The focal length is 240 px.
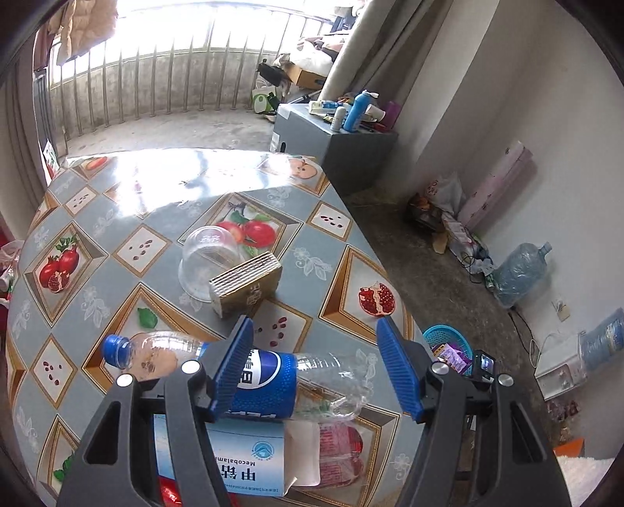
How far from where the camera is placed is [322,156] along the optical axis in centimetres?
88.6

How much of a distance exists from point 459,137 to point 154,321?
5.151ft

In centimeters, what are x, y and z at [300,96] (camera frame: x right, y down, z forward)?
(-7.5, -107.4, 127.5)

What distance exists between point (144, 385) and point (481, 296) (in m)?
1.468

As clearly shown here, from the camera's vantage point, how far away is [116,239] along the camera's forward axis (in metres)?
0.255

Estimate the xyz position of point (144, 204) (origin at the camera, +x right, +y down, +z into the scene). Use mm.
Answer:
(-260, -91, 301)

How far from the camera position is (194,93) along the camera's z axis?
4.809ft

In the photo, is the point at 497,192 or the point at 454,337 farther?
the point at 497,192

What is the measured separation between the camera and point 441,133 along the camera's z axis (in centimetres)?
102.0

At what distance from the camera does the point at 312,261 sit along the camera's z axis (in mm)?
327

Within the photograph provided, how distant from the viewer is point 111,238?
9.93 inches

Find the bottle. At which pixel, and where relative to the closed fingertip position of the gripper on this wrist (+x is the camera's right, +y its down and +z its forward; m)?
[269, 374], offset (-0.031, 0.049, 0.033)

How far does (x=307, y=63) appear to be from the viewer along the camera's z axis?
103.4 cm

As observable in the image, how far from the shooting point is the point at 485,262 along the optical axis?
3.816 feet

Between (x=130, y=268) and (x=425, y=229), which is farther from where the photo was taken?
(x=425, y=229)

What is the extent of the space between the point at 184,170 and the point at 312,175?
0.809 feet

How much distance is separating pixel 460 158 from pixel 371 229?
2.781 feet
